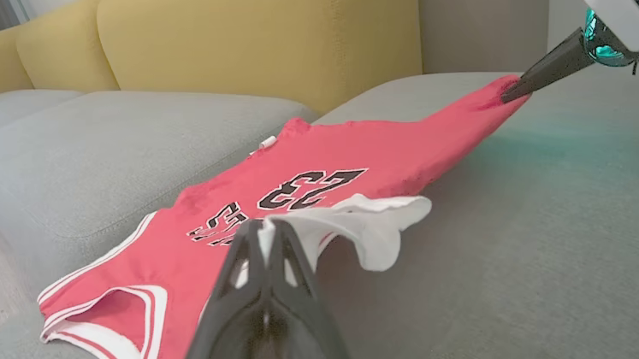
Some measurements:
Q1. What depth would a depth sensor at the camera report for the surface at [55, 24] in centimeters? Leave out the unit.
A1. 165.6

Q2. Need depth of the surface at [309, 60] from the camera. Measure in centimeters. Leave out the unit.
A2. 87.5

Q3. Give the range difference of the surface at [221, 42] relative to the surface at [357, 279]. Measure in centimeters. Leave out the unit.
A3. 72.2

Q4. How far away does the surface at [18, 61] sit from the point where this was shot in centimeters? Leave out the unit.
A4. 218.6

